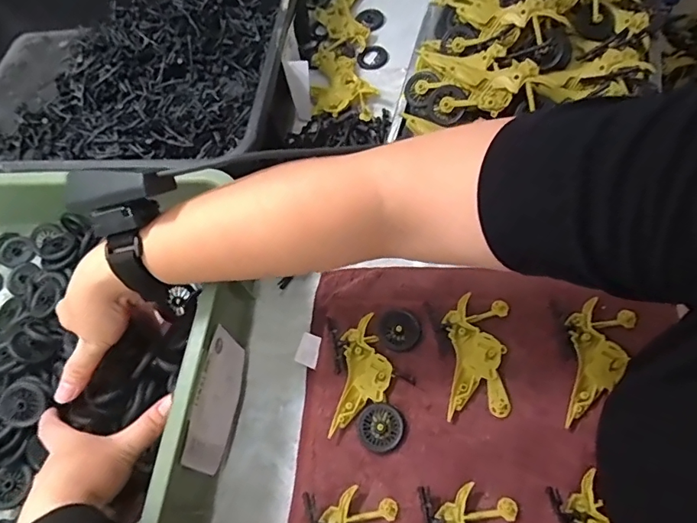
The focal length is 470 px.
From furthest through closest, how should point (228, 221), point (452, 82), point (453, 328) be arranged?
point (452, 82)
point (453, 328)
point (228, 221)

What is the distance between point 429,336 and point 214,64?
45.3 cm

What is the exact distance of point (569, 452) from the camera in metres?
0.360

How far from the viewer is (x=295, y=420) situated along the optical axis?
41.3 cm

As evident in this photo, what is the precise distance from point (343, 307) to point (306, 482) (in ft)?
0.502

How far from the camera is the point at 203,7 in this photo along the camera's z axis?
62.0 centimetres

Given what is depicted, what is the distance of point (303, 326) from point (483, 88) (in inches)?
11.15

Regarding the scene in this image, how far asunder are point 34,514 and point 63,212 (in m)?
0.320

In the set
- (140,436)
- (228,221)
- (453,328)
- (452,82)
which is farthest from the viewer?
(452,82)

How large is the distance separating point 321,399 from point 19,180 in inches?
14.51

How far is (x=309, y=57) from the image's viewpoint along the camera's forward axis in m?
0.620

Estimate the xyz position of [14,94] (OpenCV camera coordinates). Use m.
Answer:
(-0.484, -0.242, 0.687)

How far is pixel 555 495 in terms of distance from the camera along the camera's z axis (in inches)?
13.01

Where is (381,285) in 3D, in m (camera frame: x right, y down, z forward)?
(0.031, 0.023, 0.444)

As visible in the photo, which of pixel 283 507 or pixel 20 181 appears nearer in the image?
pixel 283 507

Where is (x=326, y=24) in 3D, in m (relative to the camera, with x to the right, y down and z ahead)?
(-0.029, -0.313, 0.627)

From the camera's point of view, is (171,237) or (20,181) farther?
(20,181)

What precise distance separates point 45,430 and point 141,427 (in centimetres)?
9.0

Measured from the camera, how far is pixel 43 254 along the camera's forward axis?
0.503 meters

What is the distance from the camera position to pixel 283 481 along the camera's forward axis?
0.390 meters

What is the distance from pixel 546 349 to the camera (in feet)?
1.309

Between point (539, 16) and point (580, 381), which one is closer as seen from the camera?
point (580, 381)

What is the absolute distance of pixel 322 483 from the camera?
1.239ft
